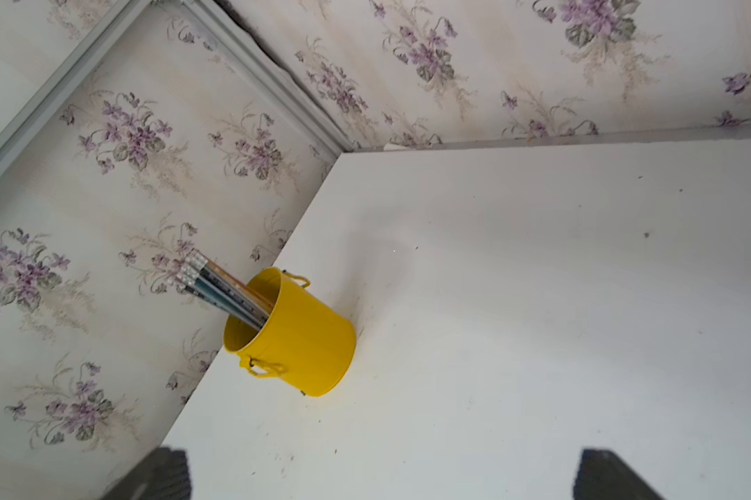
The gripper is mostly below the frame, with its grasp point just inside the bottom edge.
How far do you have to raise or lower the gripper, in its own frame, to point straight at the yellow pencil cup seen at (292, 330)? 23.0 centimetres down
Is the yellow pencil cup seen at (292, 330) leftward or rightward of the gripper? left
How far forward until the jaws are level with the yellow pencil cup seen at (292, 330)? 31.2 centimetres
